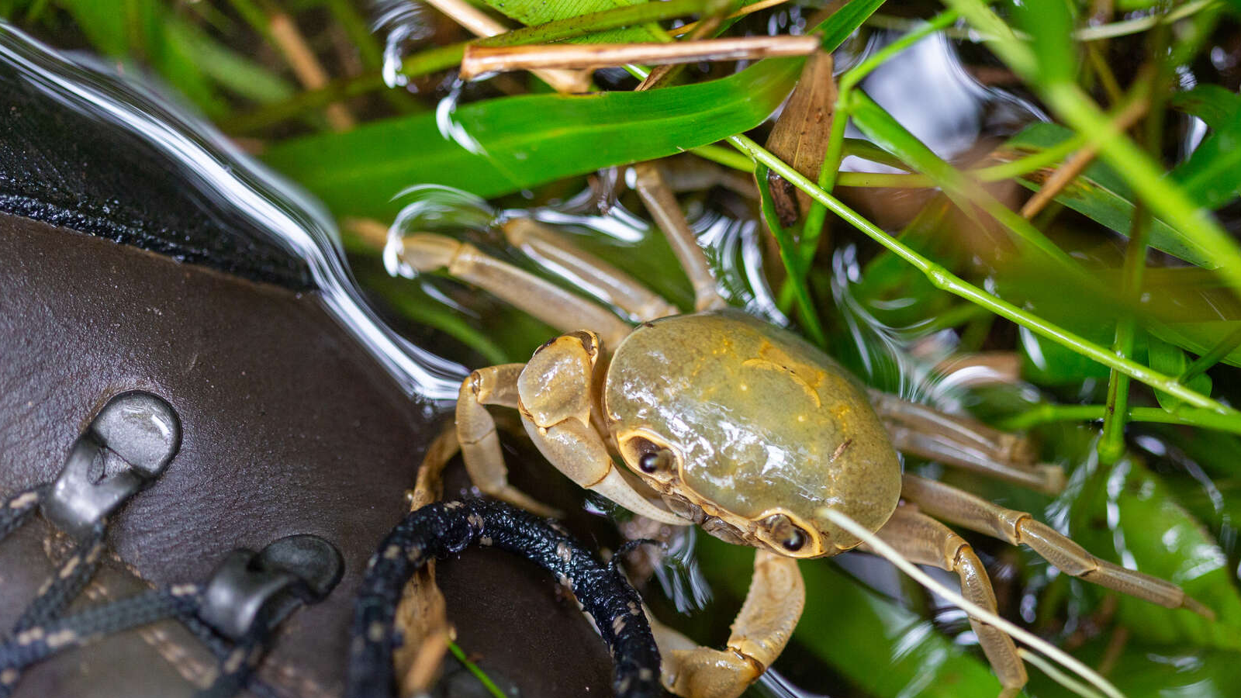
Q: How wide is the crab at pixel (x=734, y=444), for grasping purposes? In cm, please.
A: Close to 5.0 centimeters.
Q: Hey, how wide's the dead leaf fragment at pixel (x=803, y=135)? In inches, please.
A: Looks like 0.3 inches.
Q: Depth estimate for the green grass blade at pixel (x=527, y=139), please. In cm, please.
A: 14.1 centimeters, roughly.
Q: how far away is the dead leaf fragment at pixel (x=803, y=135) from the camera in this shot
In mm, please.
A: Looks like 134 millimeters.
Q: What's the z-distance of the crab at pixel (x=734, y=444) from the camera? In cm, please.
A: Looks like 14.2 centimeters.
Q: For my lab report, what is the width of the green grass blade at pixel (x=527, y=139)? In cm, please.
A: Roughly 1.1 centimeters.
